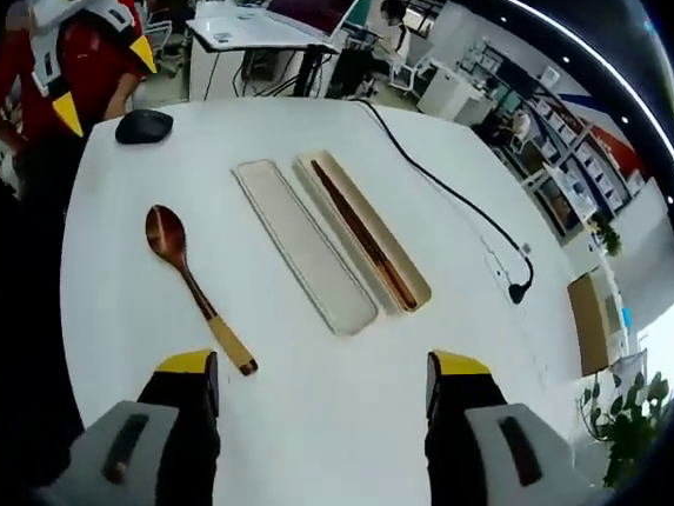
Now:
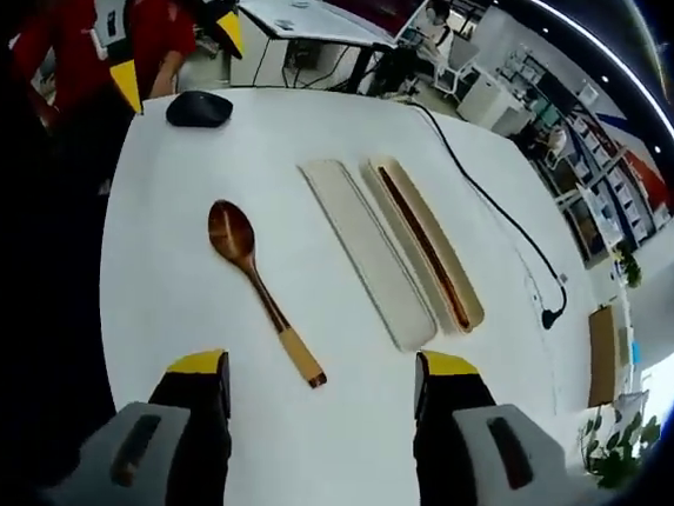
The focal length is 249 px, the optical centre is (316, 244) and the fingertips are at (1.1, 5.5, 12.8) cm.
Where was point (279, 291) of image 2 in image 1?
[208, 284]
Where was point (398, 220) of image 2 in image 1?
[329, 210]
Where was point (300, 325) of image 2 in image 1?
[228, 314]
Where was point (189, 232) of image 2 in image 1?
[132, 237]
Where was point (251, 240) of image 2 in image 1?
[182, 239]
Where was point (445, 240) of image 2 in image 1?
[382, 225]
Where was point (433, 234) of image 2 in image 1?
[369, 220]
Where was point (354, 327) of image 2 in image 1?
[285, 314]
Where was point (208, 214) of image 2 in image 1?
[146, 219]
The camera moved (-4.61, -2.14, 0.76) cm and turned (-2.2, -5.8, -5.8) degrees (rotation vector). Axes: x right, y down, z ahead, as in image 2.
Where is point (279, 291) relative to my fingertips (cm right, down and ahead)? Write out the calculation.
In image 1: (208, 284)
Lens distortion: too large to triangulate
Estimated depth ≈ 21.4 cm
Right of the camera = (x - centre x) * depth / focal length = (279 - 316) * 21.4 / 249 = -3.2 cm
Down from the camera = (y - centre y) * depth / focal length = (291 - 244) * 21.4 / 249 = 4.0 cm
From the fingertips = (right, down, depth) - fingertips = (-3.2, 4.0, 21.4) - (1.1, 5.5, 12.8) = (-4.3, -1.5, 8.6) cm
Between the fingers? no
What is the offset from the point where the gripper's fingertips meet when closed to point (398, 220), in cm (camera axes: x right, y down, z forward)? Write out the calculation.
In image 1: (329, 210)
Lens distortion: too large to triangulate
Estimated depth ≈ 28.2 cm
Right of the camera ≈ 9.6 cm
Down from the camera ≈ -2.8 cm
From the fingertips = (right, down, depth) - fingertips = (9.6, -2.8, 28.2) - (1.1, 5.5, 12.8) = (8.5, -8.3, 15.4) cm
Between the fingers? no
